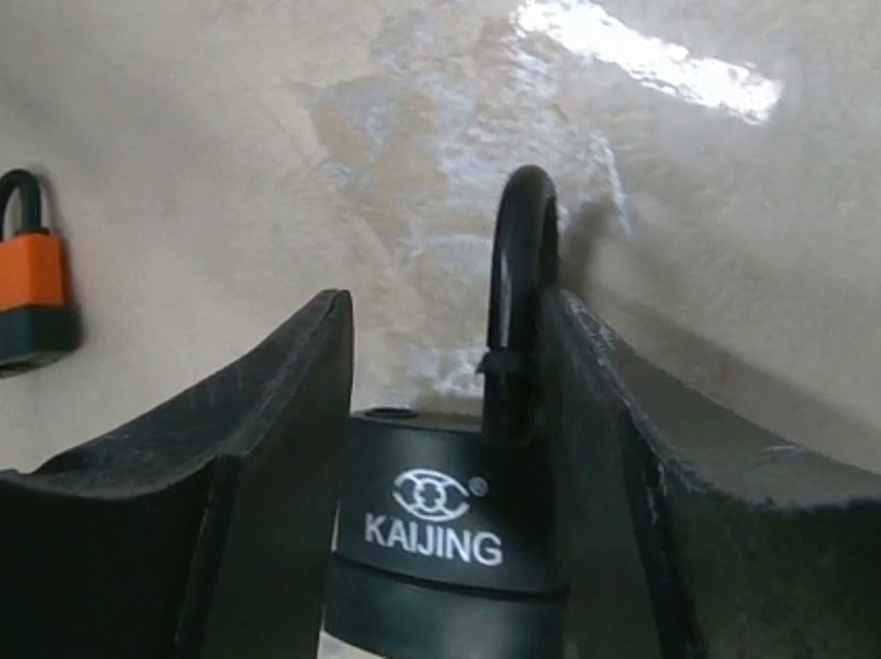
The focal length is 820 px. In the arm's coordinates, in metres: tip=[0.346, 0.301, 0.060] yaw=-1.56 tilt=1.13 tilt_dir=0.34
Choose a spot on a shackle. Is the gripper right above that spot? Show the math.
Shackle: pixel (522, 259)
Spot straight below the gripper: (551, 312)
Error right in the picture ≈ 0.015 m (measured in the arm's xy plane; from this camera angle, the point appears left of the landing spot)
Error up in the picture ≈ 0.009 m
Picture right, in the arm's axes = (cos(yaw), sin(yaw)) = (cos(-1.56), sin(-1.56)) = (0.011, -1.000)
Picture up, in the arm's axes = (-sin(yaw), cos(yaw)) = (1.000, 0.011)
Move = error right × picture right + error up × picture up = 0.015 × (0.011, -1.000) + 0.009 × (1.000, 0.011) = (0.009, -0.015) m
Goal = tip + move = (0.346, 0.301) + (0.009, -0.015) = (0.355, 0.286) m
Distance to move = √(0.009² + (-0.015)²) = 0.017 m
Lined up (within 0.02 m)? 0.017 < 0.02, so yes
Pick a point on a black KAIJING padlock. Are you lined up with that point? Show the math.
Black KAIJING padlock: pixel (451, 551)
Spot straight below the gripper: (551, 312)
Error right in the picture ≈ -0.012 m
Error up in the picture ≈ -0.048 m
Picture right, in the arm's axes = (cos(yaw), sin(yaw)) = (cos(-1.56), sin(-1.56)) = (0.011, -1.000)
Picture up, in the arm's axes = (-sin(yaw), cos(yaw)) = (1.000, 0.011)
Move = error right × picture right + error up × picture up = -0.012 × (0.011, -1.000) + (-0.048) × (1.000, 0.011) = (-0.048, 0.011) m
Goal = tip + move = (0.346, 0.301) + (-0.048, 0.011) = (0.298, 0.312) m
Distance to move = √((-0.048)² + 0.011²) = 0.049 m
Lined up (within 0.02 m)? 0.049 ≥ 0.02, so no
